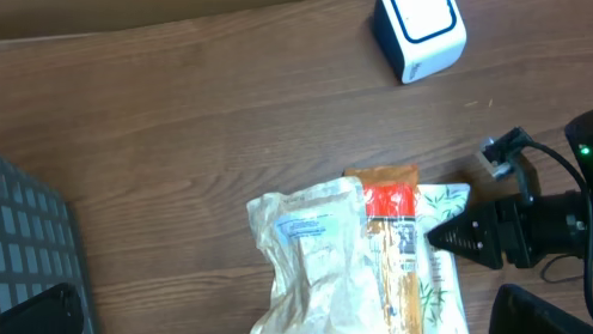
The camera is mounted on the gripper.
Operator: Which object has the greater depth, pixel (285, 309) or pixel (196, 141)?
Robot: Pixel (196, 141).
